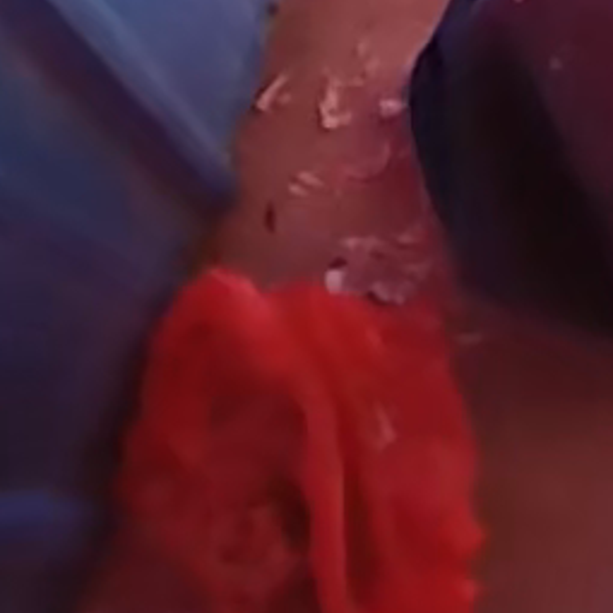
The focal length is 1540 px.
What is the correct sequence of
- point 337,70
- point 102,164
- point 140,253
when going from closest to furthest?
point 102,164, point 140,253, point 337,70

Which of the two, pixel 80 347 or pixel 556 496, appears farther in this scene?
pixel 556 496

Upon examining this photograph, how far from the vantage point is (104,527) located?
928 mm

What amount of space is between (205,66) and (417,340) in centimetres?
20.7

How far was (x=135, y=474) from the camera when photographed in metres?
0.92

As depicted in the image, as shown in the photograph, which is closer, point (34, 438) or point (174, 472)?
point (34, 438)

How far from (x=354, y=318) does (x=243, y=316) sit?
3.62 inches

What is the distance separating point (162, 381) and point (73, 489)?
87mm

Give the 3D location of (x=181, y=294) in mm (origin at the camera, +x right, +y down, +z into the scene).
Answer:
(-75, -7, 930)

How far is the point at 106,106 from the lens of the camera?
0.71 m

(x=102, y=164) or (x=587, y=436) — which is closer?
(x=102, y=164)

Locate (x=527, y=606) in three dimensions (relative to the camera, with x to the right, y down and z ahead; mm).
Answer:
(132, 179, 909)

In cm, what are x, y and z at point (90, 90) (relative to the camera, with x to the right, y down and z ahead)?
(-9.5, -9.4, 68.4)

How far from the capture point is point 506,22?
1.646 ft

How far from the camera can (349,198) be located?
0.97 m

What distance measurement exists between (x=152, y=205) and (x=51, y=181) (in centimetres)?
16.8

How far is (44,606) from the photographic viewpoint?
0.89 meters

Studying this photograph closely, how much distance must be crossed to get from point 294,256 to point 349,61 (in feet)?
0.41

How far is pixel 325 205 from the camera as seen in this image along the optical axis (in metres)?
0.97

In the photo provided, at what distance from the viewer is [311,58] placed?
38.52 inches

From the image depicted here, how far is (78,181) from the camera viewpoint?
2.344ft

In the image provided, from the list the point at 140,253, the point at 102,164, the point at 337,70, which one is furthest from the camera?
the point at 337,70

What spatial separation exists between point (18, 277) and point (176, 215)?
227 mm
